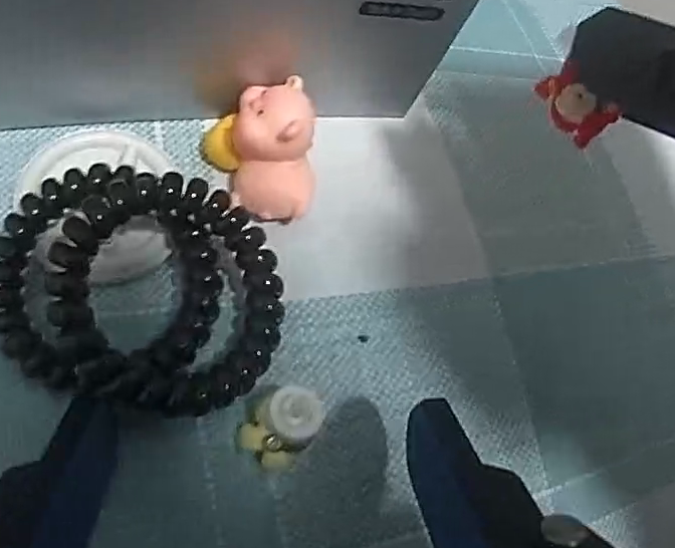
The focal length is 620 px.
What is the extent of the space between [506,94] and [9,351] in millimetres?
175

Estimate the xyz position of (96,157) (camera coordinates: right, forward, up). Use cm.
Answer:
(-5.8, 14.1, 2.9)

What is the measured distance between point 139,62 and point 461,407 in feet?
0.372

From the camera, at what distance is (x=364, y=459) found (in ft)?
0.444

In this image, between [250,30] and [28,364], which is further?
[250,30]

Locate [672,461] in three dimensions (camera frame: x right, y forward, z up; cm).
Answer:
(10.5, 16.4, -5.7)

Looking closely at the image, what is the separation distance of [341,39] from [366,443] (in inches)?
3.79

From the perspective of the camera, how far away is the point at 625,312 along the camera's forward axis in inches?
7.14

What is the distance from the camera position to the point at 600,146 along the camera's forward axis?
21.2cm

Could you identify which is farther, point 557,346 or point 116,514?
point 557,346

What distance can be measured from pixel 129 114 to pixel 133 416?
0.077 m

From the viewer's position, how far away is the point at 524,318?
0.167 meters

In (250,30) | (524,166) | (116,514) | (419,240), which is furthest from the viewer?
(524,166)

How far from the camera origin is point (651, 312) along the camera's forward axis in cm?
18.6

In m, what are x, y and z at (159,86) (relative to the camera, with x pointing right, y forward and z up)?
(-0.043, 0.143, 0.046)

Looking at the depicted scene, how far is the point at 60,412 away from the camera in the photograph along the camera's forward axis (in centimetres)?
11.7

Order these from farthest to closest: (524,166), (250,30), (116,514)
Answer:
1. (524,166)
2. (250,30)
3. (116,514)

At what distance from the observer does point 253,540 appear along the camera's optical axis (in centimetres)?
11.9

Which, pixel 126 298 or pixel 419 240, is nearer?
pixel 126 298

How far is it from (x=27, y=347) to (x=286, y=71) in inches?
3.59

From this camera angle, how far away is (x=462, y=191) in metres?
0.179

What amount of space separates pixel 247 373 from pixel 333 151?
0.235ft

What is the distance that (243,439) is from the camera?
0.126m
